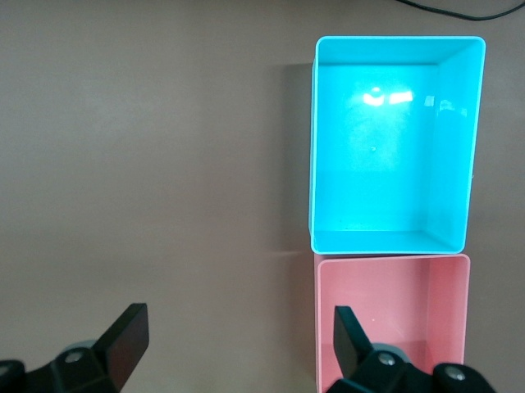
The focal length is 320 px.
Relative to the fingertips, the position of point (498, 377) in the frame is lower.
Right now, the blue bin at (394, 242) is 43.2 cm from the gripper tips.
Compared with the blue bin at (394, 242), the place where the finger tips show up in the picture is lower.
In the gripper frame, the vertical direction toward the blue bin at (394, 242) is down.
